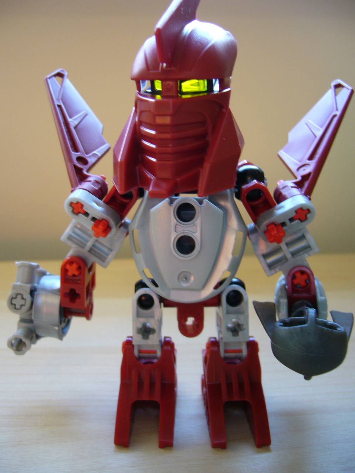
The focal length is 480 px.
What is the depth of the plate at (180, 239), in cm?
12.4
